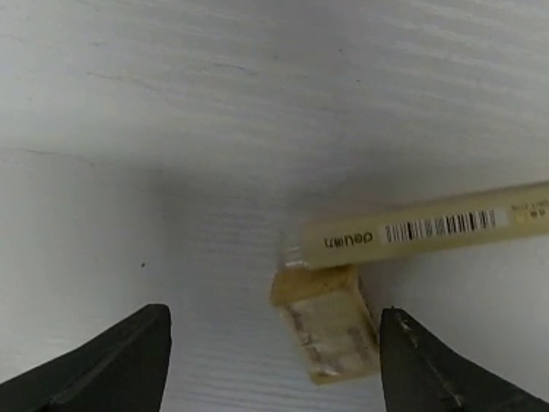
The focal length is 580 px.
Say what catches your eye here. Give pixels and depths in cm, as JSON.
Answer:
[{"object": "yellow stick", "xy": [523, 208], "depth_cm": 12.9}, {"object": "small yellowish block", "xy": [326, 322], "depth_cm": 14.5}]

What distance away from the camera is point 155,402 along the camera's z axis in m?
0.134

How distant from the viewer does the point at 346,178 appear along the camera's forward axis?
0.450 feet

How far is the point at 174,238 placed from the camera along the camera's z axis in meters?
0.152

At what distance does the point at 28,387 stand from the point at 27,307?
8.9 centimetres

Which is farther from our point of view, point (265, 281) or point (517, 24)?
point (265, 281)

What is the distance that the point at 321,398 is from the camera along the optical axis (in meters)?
0.176

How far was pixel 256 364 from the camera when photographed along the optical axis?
0.565 feet

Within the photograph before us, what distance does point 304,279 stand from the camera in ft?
0.481

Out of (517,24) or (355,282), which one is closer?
(517,24)

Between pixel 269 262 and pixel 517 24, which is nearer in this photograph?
pixel 517 24

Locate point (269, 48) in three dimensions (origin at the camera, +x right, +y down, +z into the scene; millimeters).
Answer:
(-1, -33, 124)

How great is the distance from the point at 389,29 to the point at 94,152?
0.244 ft

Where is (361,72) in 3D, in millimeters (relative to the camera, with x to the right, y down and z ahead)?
(19, -28, 124)

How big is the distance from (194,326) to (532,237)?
9.5 centimetres

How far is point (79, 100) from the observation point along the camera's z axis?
0.443ft

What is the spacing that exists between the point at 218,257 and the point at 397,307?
0.050m

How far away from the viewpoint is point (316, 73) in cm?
12.6
